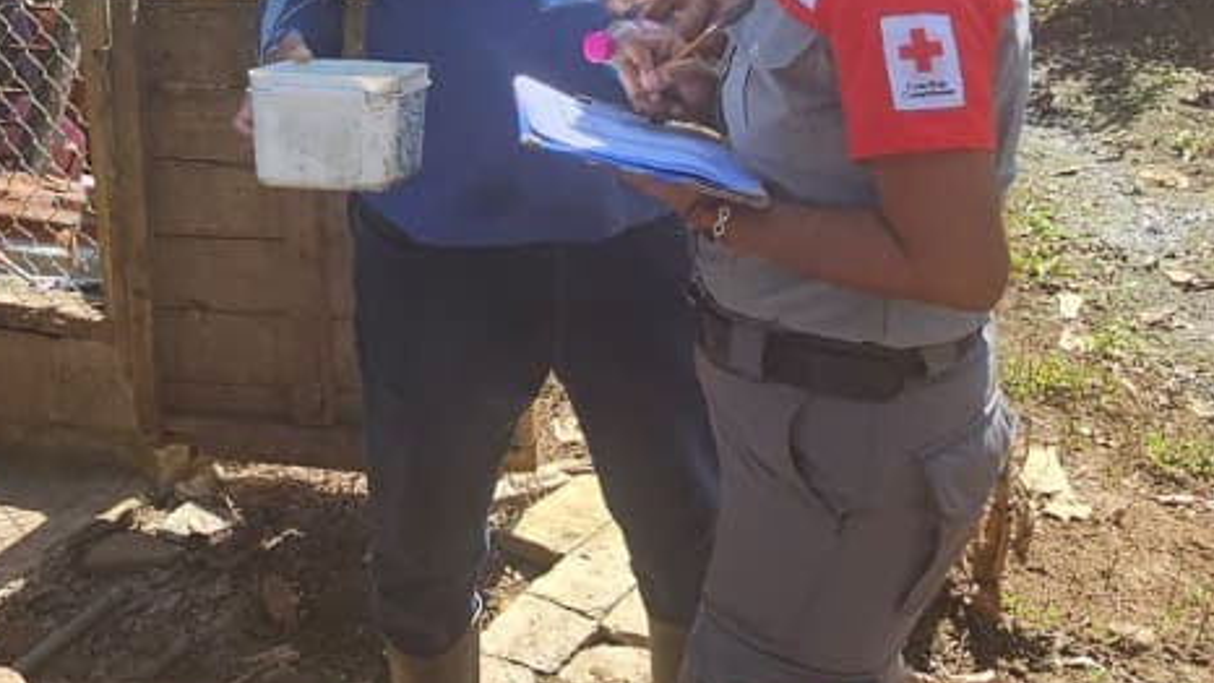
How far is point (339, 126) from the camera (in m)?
2.08
